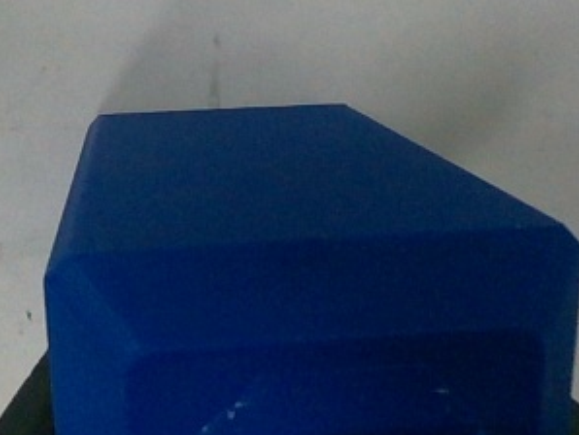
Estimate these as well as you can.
### Compute the norm of the vector from pixel (537, 358) to pixel (20, 278). Give it in inches. Use a full sentence.
distance from pixel (537, 358) to pixel (20, 278) is roughly 3.8 in

### Give an estimate of the distance between pixel (335, 66) and pixel (416, 309). Give it in inches. Use a full sentence.
distance from pixel (335, 66) to pixel (416, 309) is roughly 3.3 in

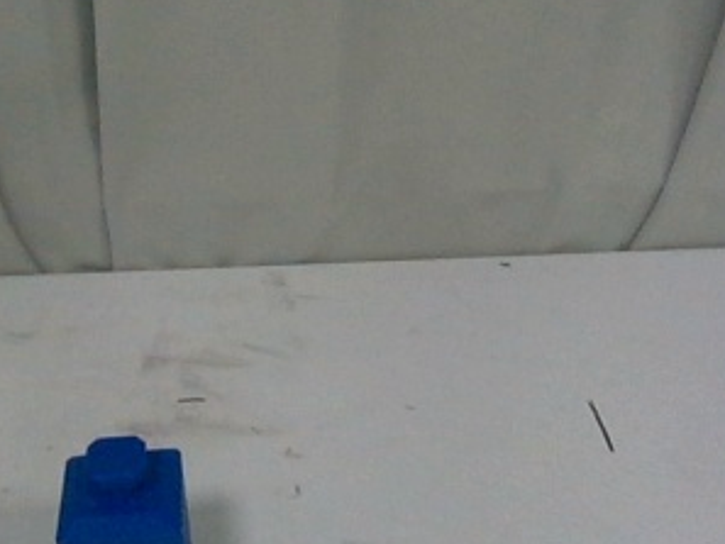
### Compute the norm of the vector from pixel (701, 215) to pixel (155, 357). Give it in inches. Use a full sentence.
distance from pixel (701, 215) to pixel (155, 357) is roughly 13.9 in

### Give an estimate of the distance between pixel (47, 337) and pixel (157, 459). Give it in inches. Use a full sentence.
distance from pixel (47, 337) to pixel (157, 459) is roughly 8.8 in

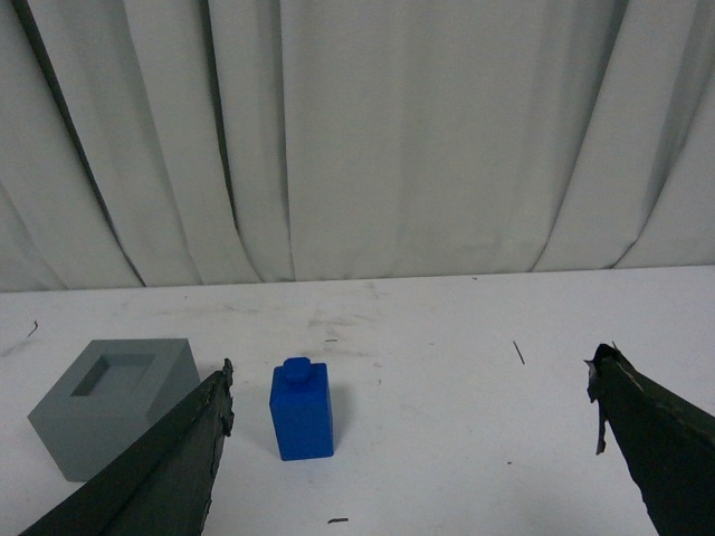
### Compute the norm of the vector from pixel (1, 264) to pixel (135, 412). Give it in inches. Use a full sentence.
distance from pixel (1, 264) to pixel (135, 412) is roughly 17.3 in

### Give an estimate of the distance between pixel (400, 45) and pixel (469, 485). Give it in inches. Use a full sentence.
distance from pixel (400, 45) to pixel (469, 485) is roughly 16.1 in

